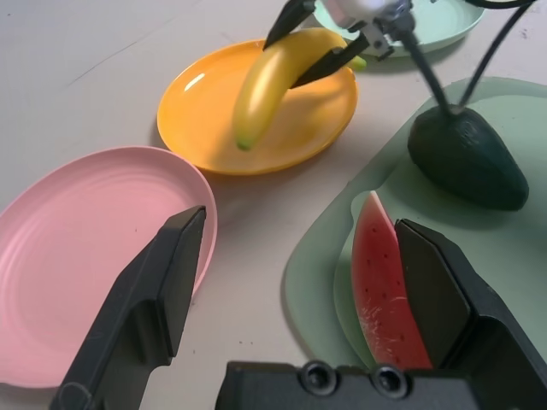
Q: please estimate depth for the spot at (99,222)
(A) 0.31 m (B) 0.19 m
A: (A)
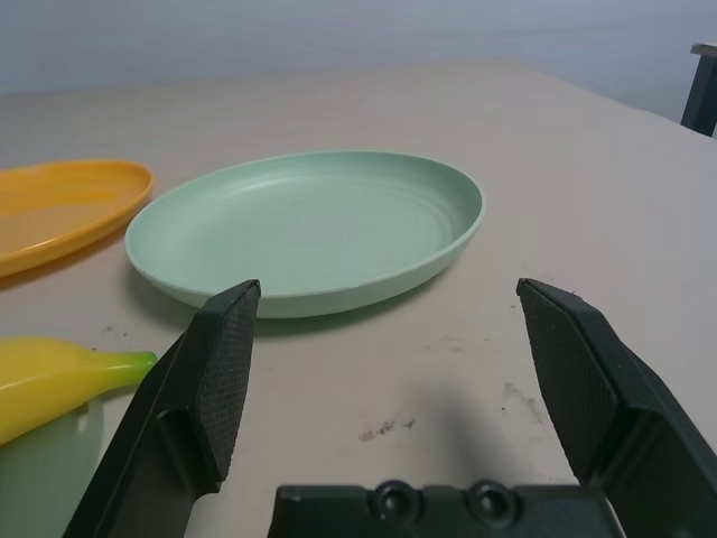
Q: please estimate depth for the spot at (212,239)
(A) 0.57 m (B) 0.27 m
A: (B)
